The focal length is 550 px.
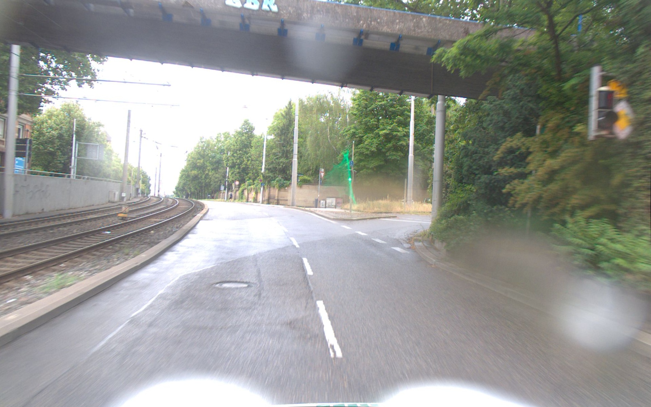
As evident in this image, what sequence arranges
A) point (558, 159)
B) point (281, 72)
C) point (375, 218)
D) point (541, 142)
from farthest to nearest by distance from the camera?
point (375, 218), point (281, 72), point (541, 142), point (558, 159)

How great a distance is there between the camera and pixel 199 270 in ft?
37.6

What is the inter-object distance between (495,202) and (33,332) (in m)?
10.6

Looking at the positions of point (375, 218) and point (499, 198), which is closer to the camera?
point (499, 198)

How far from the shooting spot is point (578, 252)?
808 cm

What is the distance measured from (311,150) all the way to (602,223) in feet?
194

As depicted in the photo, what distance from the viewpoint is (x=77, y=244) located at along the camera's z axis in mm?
16696

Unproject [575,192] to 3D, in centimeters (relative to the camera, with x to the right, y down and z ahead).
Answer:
(400, -12, 895)

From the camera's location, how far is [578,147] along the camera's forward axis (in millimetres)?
9160

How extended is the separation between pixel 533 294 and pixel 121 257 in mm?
9034

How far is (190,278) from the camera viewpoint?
10493mm

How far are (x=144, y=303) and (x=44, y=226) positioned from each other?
1590 cm

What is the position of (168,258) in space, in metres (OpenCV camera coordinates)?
(-3.88, 1.32, 13.05)

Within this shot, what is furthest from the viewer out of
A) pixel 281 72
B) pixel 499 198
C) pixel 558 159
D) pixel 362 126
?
pixel 362 126

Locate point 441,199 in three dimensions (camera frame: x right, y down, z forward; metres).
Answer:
(4.66, -0.03, 23.07)

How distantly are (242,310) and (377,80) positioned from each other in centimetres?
1123

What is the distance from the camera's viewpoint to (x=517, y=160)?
1178cm

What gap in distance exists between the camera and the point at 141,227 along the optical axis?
23.4 m

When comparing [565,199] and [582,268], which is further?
[565,199]

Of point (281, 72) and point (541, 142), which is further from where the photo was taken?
point (281, 72)

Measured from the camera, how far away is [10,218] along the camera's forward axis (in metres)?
23.0

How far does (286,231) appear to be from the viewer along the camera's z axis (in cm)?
2211

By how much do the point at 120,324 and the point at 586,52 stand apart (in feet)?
27.1
